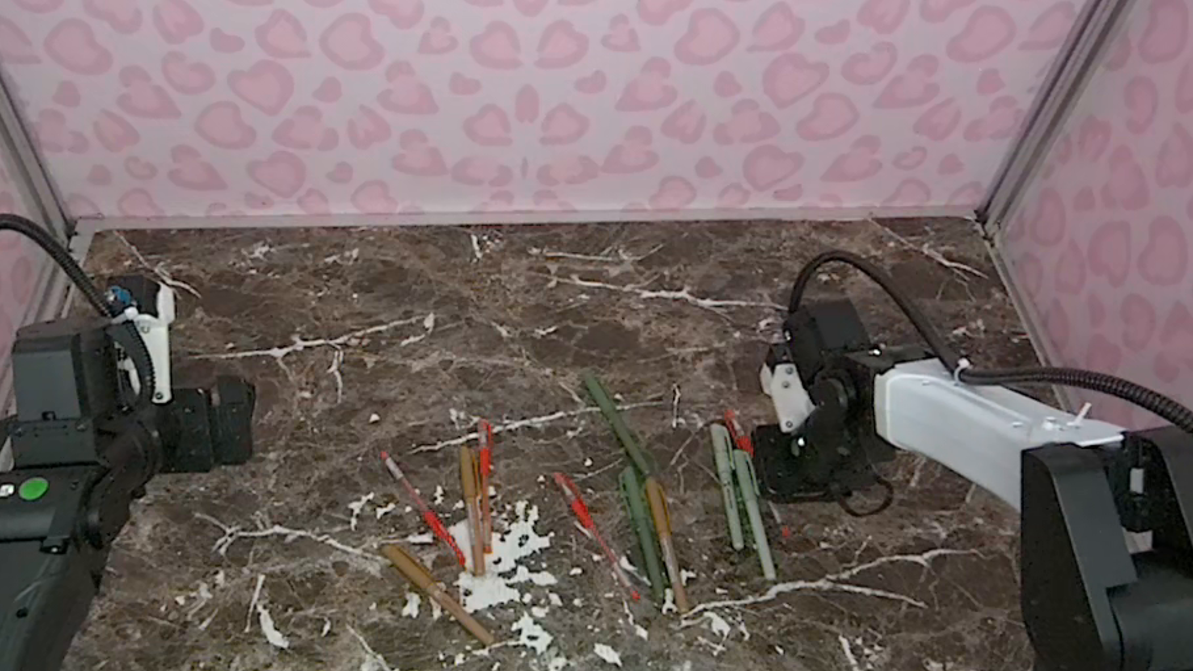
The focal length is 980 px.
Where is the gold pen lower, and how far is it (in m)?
(414, 570), 0.932 m
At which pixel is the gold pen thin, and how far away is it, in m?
(656, 489), 0.986 m
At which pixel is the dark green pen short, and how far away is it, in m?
(634, 495), 0.974 m
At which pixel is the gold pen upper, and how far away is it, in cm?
(470, 462), 100.4 cm
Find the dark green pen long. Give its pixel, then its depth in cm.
(588, 376), 107.0 cm
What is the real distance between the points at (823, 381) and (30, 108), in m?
0.92
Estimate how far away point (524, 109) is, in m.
1.15
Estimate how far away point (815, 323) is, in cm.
82.0
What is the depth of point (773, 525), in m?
0.95
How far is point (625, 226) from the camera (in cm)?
122.7
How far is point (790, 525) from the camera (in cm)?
96.3
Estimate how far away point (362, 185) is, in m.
1.23
